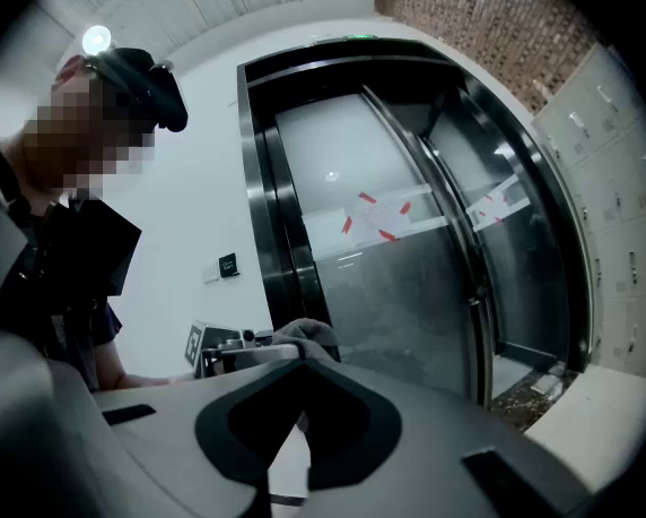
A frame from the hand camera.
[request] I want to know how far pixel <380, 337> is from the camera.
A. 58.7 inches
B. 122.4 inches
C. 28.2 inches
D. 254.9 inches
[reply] C. 28.2 inches
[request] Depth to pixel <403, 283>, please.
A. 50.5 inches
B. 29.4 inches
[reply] B. 29.4 inches
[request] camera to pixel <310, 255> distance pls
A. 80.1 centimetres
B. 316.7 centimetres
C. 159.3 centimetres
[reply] A. 80.1 centimetres
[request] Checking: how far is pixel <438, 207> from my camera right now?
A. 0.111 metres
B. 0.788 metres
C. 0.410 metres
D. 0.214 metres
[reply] B. 0.788 metres
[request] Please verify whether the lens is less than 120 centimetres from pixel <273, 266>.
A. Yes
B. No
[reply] A. Yes
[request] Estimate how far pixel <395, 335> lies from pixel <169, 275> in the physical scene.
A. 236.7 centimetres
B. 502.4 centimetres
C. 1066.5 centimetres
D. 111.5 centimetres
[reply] D. 111.5 centimetres
